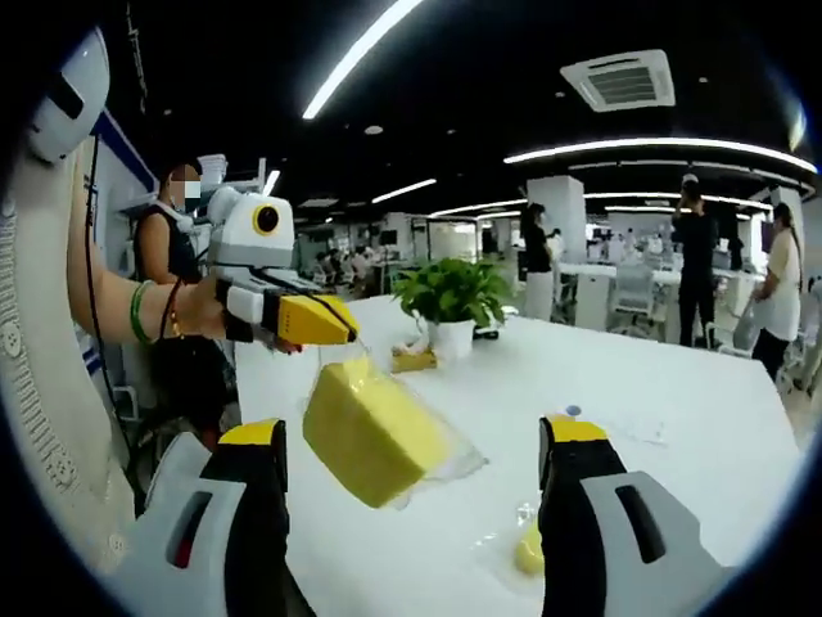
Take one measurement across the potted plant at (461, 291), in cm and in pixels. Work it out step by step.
Physical span ~ 26.9 cm
Opposite edges: (426, 320), (493, 266)
Span in pixels = sqrt((493 - 426)**2 + (320 - 266)**2) = 86 px
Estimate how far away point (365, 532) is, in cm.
27.3
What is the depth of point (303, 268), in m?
5.871
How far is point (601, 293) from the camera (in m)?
2.542
